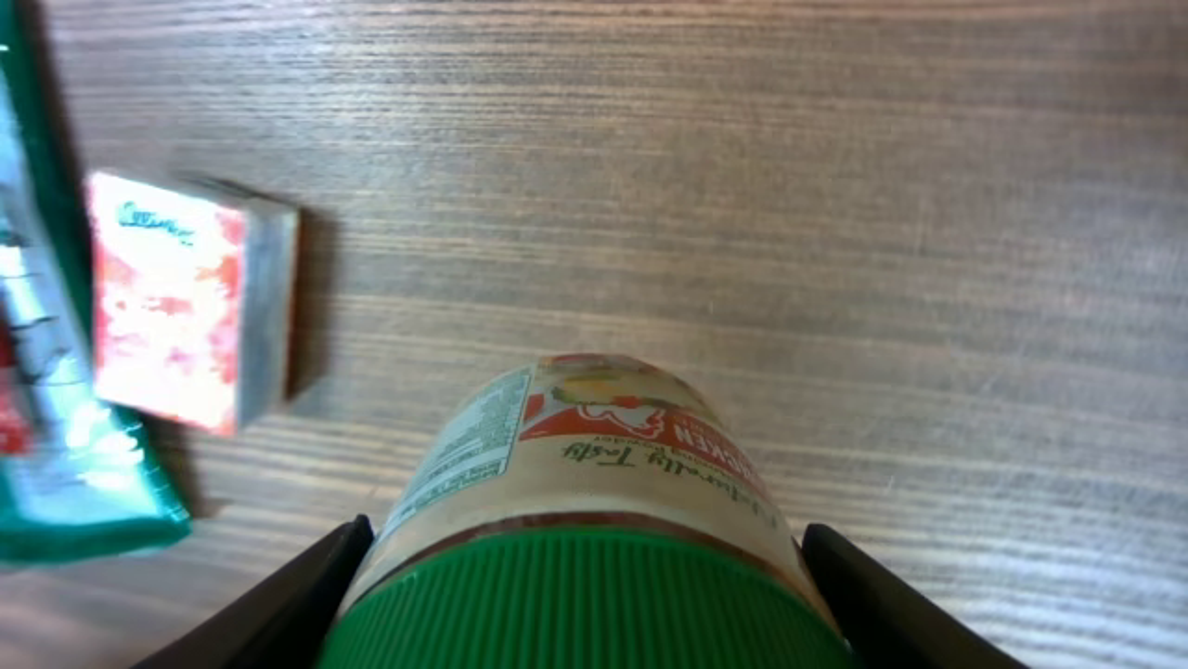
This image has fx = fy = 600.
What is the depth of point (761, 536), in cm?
7.4
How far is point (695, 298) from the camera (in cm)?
17.7
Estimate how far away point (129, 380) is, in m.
0.189
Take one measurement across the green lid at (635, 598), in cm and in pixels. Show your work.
Physical size ≈ 4.9 cm
Edges: (362, 598), (799, 598)
Apparent size = 799 - 362 = 437 px
